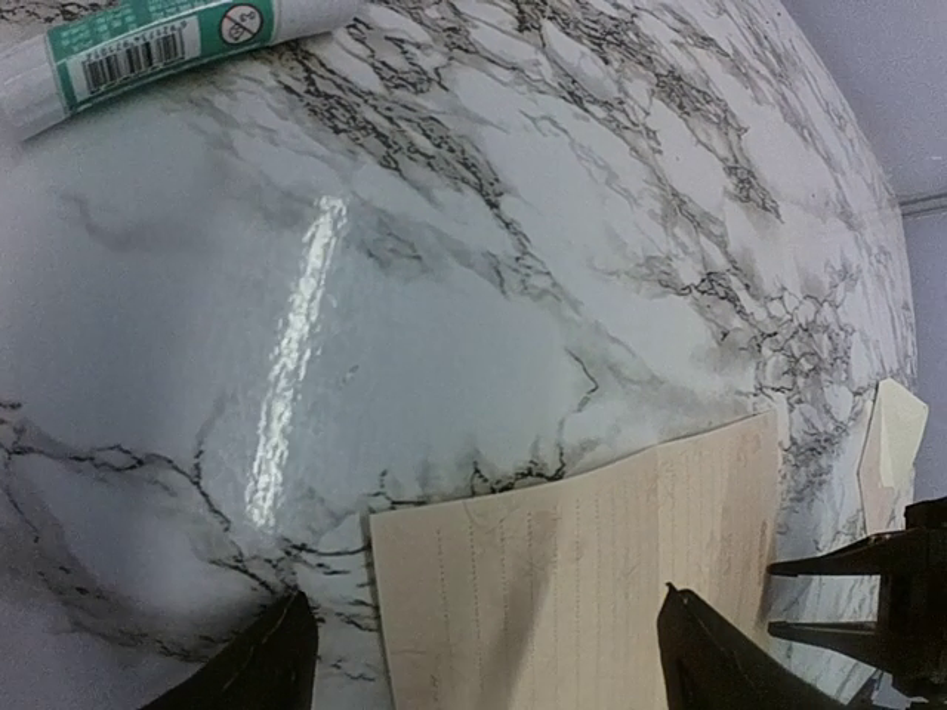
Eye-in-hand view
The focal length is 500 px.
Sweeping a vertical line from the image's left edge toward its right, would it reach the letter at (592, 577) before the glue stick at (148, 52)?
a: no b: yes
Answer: a: no
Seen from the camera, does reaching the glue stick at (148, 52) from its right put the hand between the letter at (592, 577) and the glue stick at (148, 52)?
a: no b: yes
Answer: b: yes
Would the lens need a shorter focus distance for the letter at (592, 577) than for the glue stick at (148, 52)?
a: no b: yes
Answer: a: no
